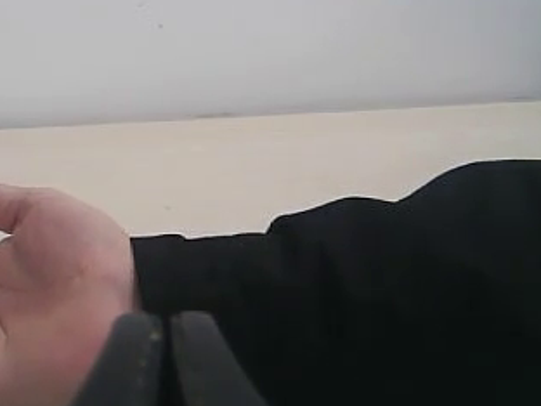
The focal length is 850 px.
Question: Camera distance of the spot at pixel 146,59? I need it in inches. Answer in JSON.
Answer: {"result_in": 26.8}

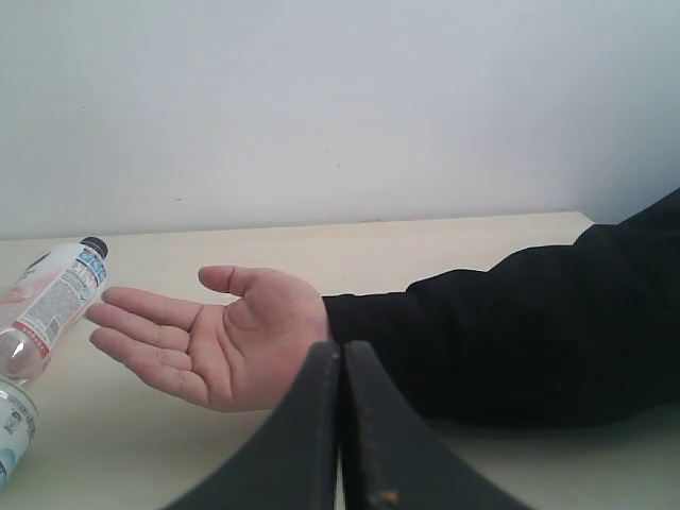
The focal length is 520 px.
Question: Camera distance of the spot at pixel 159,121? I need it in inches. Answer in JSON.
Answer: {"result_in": 24.9}

